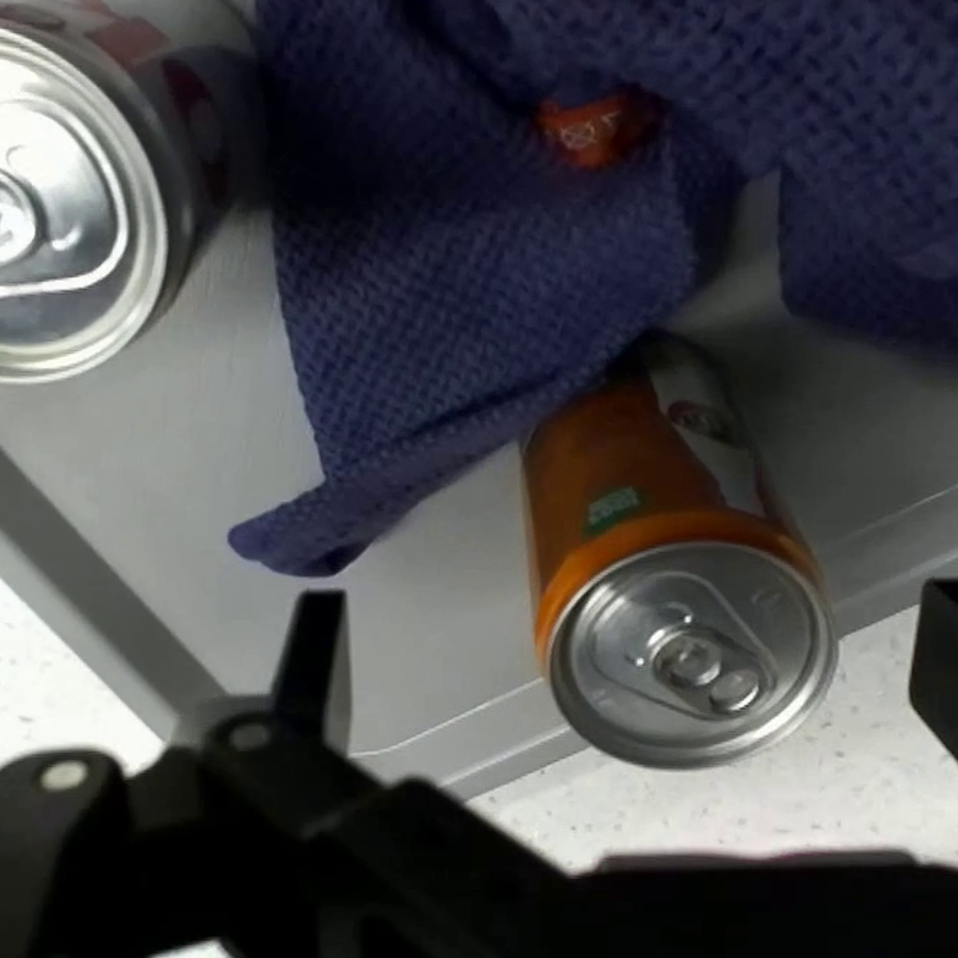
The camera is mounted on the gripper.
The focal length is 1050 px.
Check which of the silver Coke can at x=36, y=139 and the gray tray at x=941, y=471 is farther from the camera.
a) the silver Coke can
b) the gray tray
b) the gray tray
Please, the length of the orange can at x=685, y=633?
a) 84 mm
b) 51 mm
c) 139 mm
a) 84 mm
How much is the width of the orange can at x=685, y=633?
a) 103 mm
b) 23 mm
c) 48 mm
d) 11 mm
c) 48 mm
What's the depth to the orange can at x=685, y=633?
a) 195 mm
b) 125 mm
a) 195 mm
